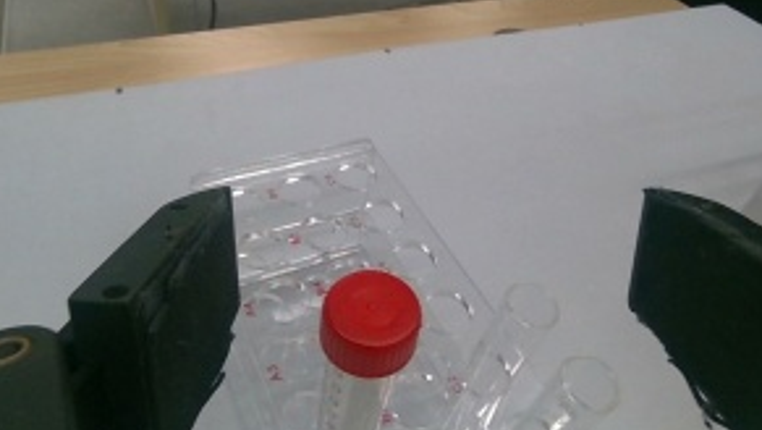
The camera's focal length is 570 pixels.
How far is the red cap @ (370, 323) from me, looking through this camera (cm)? 11.5
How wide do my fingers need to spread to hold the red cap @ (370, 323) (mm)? 20
